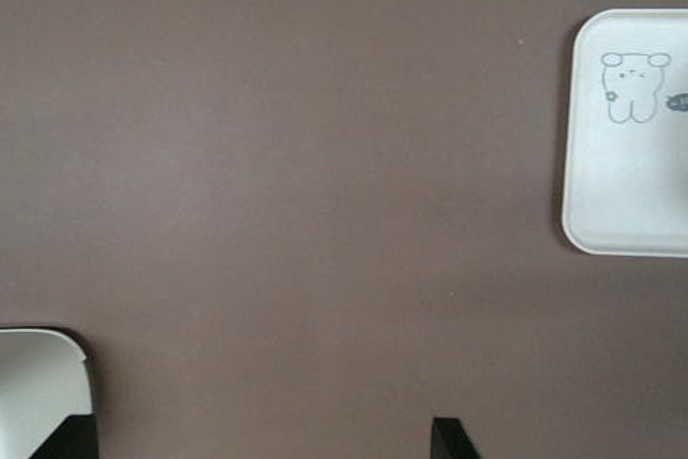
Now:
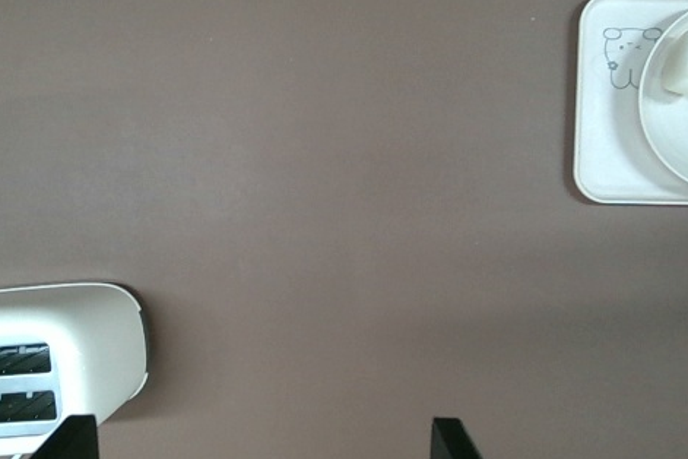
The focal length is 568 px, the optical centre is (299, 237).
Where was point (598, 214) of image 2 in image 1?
[586, 264]
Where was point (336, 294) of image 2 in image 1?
[295, 345]
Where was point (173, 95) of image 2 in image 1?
[117, 126]
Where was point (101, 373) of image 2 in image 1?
[25, 447]
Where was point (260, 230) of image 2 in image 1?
[213, 275]
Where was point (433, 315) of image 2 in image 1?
[400, 370]
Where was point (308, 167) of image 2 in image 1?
[266, 207]
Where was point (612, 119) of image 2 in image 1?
[608, 158]
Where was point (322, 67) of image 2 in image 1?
[280, 96]
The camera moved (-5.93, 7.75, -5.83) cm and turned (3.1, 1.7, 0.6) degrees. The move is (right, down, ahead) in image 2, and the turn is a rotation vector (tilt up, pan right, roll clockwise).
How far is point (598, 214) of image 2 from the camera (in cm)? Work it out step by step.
Same point in image 1: (586, 264)
Lens distortion: small
Corrected for the turn = (586, 264) rotated by (-3.1, -1.7, -0.6) degrees = (567, 291)
Parallax in y = 291 - 214 = 77 px
Pixels from centre = 291 - 237 = 54 px
Depth = (focal length * move down - pixels from centre * move ahead) / parallax = (568 * 7.75 - 54 * (-5.83)) / 77 = (4402 - (-314.82)) / 77 = 4716.82 / 77 = 61.3 cm
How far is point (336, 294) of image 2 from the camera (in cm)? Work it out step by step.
Same point in image 1: (295, 345)
Lens distortion: small
Corrected for the turn = (295, 345) rotated by (-3.1, -1.7, -0.6) degrees = (279, 377)
Parallax in y = 377 - 294 = 83 px
Pixels from centre = 377 - 237 = 140 px
Depth = (focal length * move down - pixels from centre * move ahead) / parallax = (568 * 7.75 - 140 * (-5.83)) / 83 = (4402 - (-816.2)) / 83 = 5218.2 / 83 = 62.9 cm
